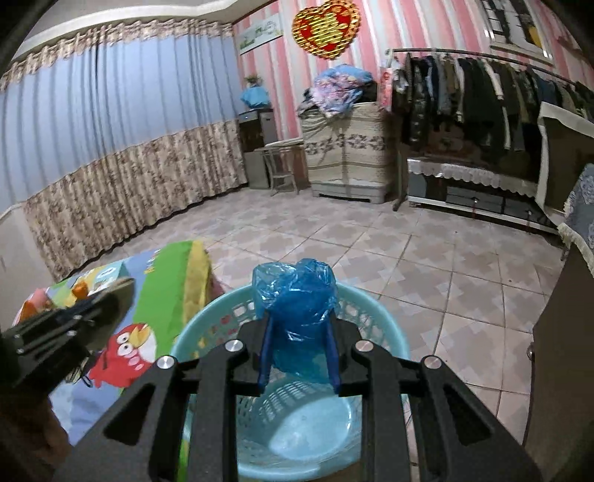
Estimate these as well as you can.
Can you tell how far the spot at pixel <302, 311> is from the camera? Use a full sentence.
From the lens, the spot at pixel <302, 311> is about 10.4 cm away.
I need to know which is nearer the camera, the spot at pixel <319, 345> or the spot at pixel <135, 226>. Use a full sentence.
From the camera's viewpoint, the closer of the spot at pixel <319, 345> and the spot at pixel <135, 226> is the spot at pixel <319, 345>.
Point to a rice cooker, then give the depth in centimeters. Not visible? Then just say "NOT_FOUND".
NOT_FOUND
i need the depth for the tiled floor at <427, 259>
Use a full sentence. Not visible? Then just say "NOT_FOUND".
From where the picture was taken, the tiled floor at <427, 259> is about 108.6 cm away.
